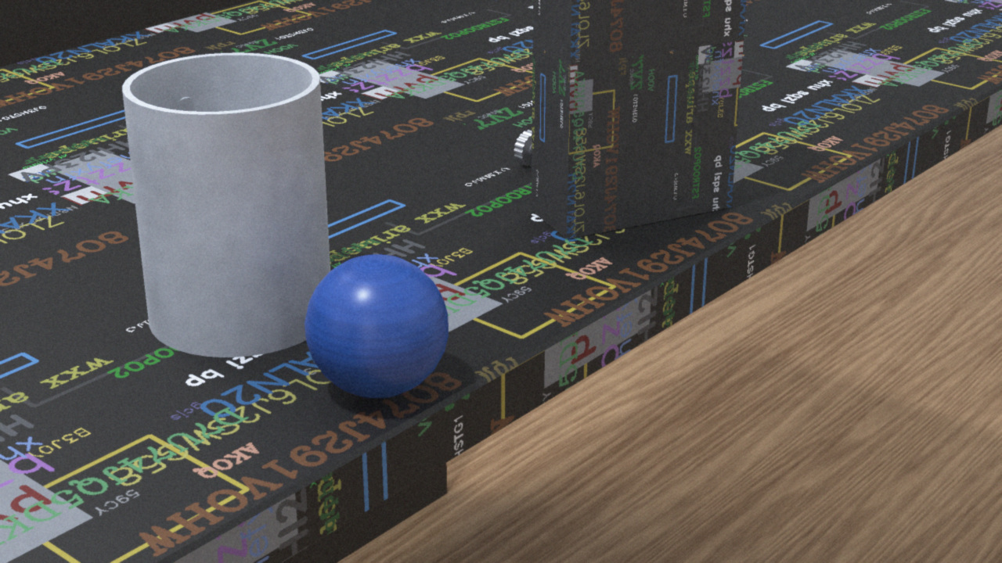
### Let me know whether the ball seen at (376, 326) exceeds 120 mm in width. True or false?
false

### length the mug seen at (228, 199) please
134 mm

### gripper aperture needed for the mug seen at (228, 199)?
78 mm

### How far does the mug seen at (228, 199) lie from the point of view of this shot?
604 mm

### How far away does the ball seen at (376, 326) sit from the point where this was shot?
570 mm

